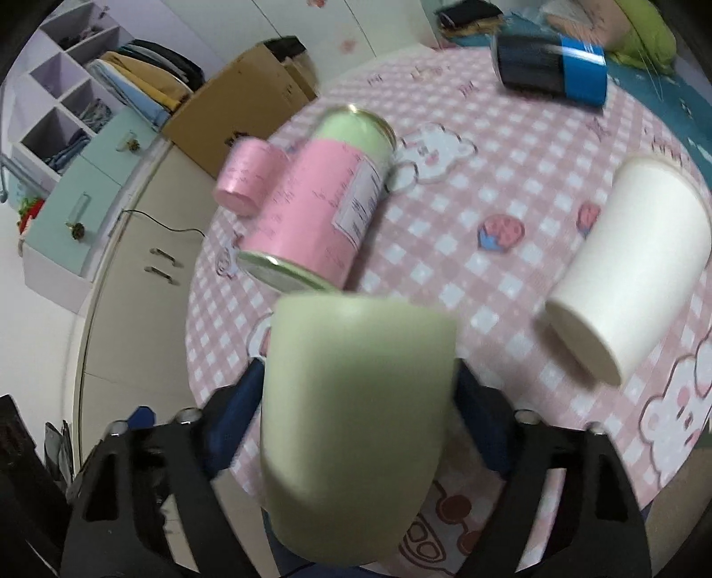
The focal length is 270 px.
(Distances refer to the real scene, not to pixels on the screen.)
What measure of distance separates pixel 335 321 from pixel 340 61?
166.8cm

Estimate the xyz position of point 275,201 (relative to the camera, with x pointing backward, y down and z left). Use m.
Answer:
(-0.148, -0.051, 0.046)

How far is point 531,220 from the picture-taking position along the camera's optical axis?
5.59 inches

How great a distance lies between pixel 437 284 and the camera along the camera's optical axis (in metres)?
0.157

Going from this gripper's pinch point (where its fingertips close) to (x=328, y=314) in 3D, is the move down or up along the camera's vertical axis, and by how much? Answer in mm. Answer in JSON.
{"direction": "up", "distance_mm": 29}

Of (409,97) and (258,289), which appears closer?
(258,289)

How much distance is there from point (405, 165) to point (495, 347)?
6.28 inches

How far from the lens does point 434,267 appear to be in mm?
162

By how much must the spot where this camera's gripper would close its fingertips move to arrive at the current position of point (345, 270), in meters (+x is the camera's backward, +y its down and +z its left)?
(-0.029, -0.047, 0.007)

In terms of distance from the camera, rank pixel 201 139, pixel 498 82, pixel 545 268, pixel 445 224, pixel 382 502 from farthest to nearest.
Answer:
pixel 201 139 > pixel 498 82 > pixel 445 224 > pixel 545 268 > pixel 382 502

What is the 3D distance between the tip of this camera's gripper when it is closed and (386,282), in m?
0.062

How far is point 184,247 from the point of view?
32.02 inches

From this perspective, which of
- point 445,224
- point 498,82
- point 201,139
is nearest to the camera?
point 445,224

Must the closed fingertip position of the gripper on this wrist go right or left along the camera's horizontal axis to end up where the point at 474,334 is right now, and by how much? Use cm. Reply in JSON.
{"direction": "right", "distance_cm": 6.2}

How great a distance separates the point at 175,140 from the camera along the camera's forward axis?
77.8 centimetres

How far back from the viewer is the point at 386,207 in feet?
0.654

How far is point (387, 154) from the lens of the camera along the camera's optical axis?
6.96 inches

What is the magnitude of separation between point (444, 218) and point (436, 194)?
0.96 inches

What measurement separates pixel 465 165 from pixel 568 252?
3.97 inches

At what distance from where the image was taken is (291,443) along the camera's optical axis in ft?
0.250

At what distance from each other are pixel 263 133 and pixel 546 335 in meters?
1.054

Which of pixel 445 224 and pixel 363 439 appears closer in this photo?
pixel 363 439

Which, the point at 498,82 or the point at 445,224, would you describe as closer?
the point at 445,224

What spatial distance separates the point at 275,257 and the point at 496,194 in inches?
5.77

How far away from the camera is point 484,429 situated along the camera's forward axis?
0.240ft

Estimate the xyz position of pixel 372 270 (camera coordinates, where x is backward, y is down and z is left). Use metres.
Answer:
(-0.182, -0.012, -0.011)

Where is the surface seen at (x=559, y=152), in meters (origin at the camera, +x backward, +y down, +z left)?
(-0.147, -0.104, -0.155)
